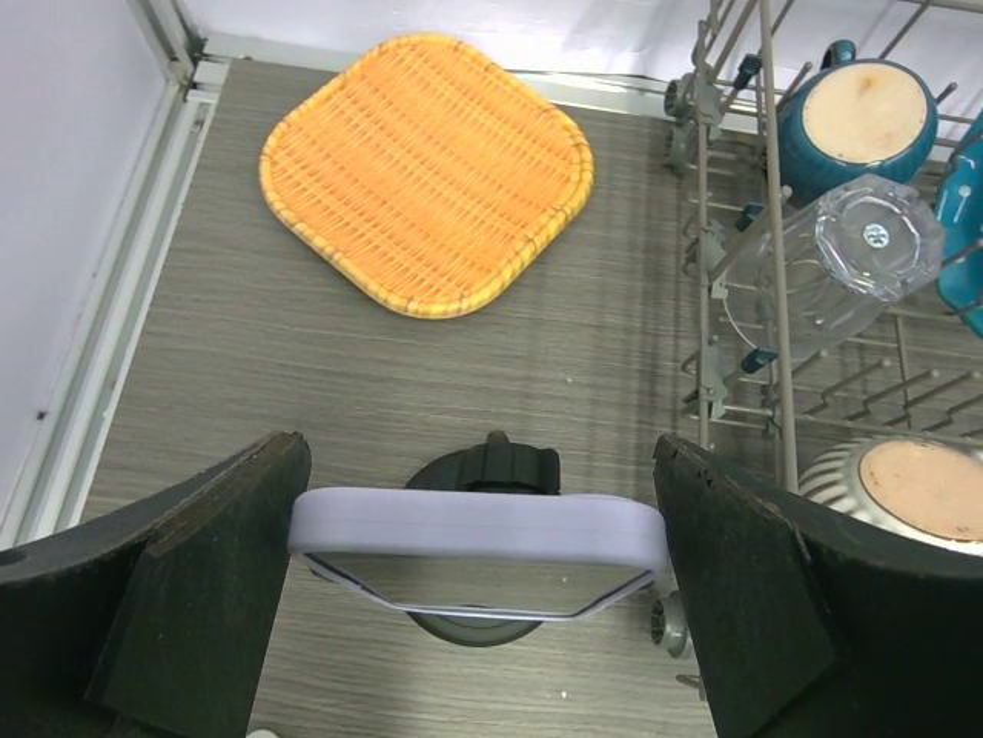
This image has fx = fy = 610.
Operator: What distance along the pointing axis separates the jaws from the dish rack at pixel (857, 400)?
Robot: About 15.8 cm.
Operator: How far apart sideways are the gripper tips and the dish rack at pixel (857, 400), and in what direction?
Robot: Right 24.9 cm.
